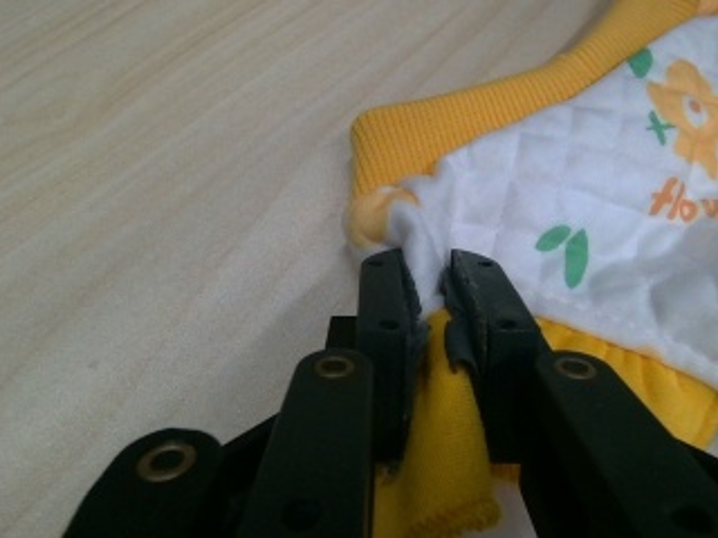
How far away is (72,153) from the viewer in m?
0.127

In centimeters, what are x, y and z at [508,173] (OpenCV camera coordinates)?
(3.0, -1.9, 9.5)

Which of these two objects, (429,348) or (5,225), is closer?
(429,348)

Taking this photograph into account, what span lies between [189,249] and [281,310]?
2.7cm

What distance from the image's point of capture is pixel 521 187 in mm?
93

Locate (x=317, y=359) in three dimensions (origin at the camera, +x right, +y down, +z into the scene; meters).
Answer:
(-0.006, 0.013, 0.070)

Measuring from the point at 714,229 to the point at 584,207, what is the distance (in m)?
0.027

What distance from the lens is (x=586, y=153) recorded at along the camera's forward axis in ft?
0.308

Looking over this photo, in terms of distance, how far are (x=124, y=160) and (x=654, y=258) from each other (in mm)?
124

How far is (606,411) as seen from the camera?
0.189 ft

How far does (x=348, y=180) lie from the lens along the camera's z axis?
4.97 inches

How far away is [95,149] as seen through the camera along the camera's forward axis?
0.128 m

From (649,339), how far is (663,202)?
30 millimetres

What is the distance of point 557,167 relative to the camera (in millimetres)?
94

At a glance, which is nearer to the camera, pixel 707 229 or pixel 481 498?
pixel 481 498

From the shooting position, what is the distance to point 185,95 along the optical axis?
133mm

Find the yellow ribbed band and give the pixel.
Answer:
[470, 119]

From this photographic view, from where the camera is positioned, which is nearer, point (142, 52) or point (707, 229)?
point (707, 229)
